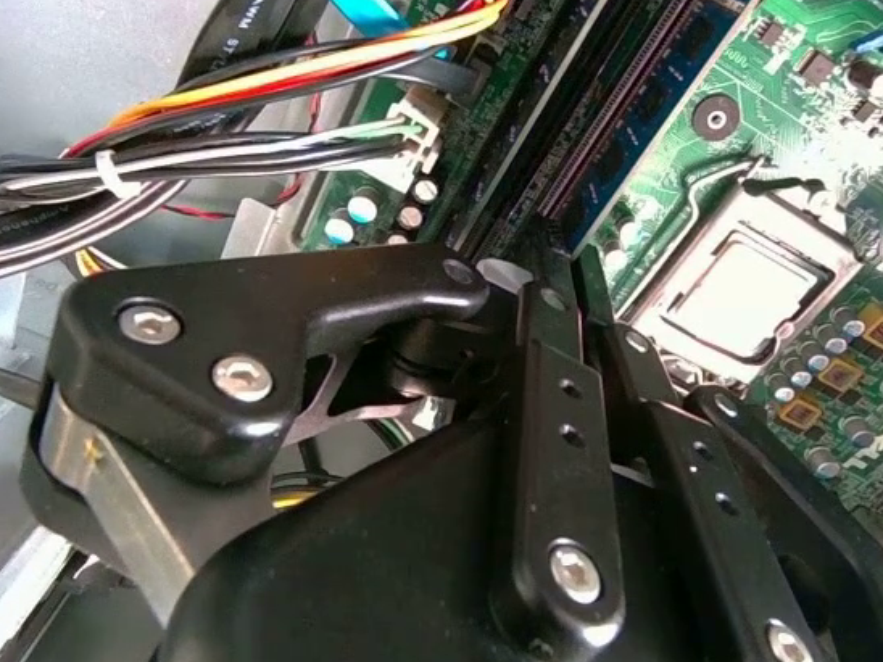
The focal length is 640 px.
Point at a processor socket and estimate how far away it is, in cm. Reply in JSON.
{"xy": [737, 292], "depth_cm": 18.3}
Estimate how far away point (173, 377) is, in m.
0.069
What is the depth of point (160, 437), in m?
0.069
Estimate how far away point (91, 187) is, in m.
0.117
